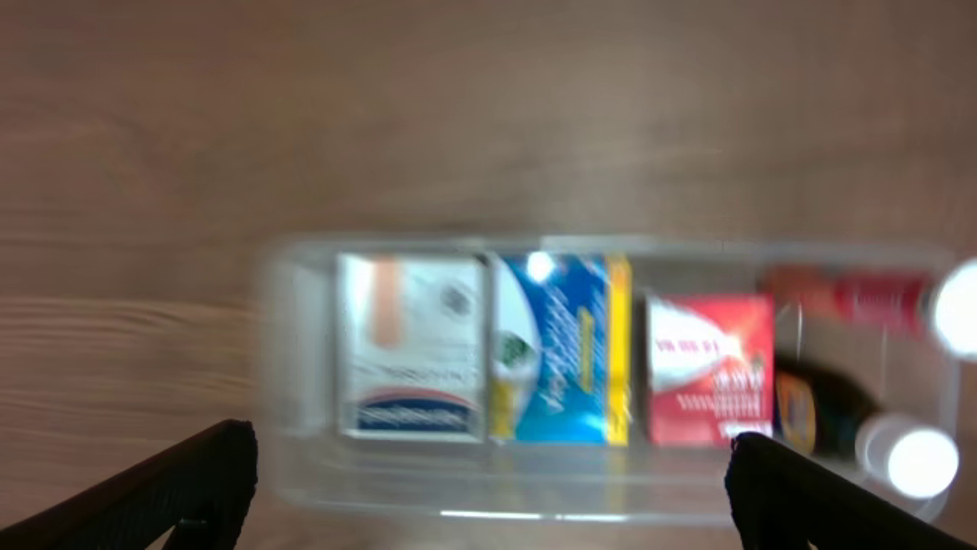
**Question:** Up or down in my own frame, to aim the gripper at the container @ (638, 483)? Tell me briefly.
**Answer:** It's down.

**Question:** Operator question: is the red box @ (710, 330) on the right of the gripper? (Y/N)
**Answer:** Y

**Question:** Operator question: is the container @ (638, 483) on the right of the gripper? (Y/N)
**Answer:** Y

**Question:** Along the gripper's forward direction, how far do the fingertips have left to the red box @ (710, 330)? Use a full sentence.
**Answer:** Moving straight along its axis, the tool tip reaches the level of the red box @ (710, 330) after 17.4 cm.

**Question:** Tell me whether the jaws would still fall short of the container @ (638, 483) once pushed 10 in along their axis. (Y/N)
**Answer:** N

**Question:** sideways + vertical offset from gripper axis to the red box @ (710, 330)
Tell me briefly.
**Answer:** Move the gripper 12.8 cm right and 8.3 cm down.

